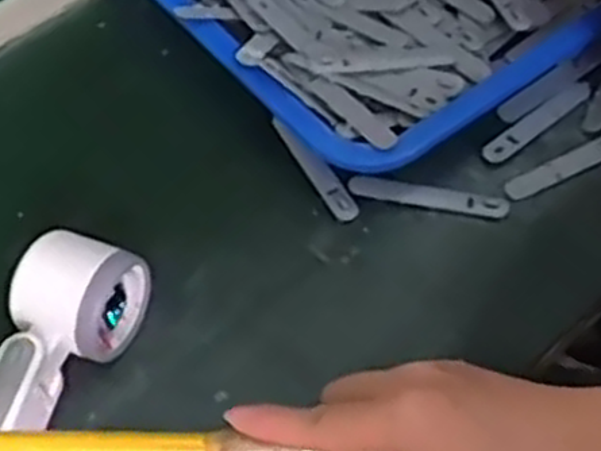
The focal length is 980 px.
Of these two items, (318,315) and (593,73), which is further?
(593,73)

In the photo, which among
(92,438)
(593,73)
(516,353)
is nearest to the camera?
(92,438)

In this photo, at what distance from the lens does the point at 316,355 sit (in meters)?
0.53

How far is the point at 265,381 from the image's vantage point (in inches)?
20.61

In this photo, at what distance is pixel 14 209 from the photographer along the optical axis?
593 millimetres

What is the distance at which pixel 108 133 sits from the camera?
627 mm

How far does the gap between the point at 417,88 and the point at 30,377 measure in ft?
0.94

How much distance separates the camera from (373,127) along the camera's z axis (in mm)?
582

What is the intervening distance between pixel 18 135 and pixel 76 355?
17.5 centimetres

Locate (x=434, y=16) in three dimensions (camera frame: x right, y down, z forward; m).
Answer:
(0.089, -0.139, 0.651)

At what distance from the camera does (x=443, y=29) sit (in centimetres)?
64.5

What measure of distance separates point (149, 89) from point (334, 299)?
20.5 centimetres

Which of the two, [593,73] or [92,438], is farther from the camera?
[593,73]

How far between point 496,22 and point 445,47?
49 millimetres

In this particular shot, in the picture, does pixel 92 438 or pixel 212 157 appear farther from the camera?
pixel 212 157

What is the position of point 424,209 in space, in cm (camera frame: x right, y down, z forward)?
(7.5, -0.9, 59.1)

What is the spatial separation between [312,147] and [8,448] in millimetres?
258

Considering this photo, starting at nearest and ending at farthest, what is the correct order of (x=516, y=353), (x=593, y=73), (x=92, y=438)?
(x=92, y=438), (x=516, y=353), (x=593, y=73)

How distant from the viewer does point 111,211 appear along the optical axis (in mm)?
598

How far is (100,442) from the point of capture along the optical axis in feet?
1.35

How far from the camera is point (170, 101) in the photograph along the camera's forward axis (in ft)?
2.12

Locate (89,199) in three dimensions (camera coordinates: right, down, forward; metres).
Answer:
(-0.128, -0.016, 0.599)

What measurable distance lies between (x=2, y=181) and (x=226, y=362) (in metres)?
0.19
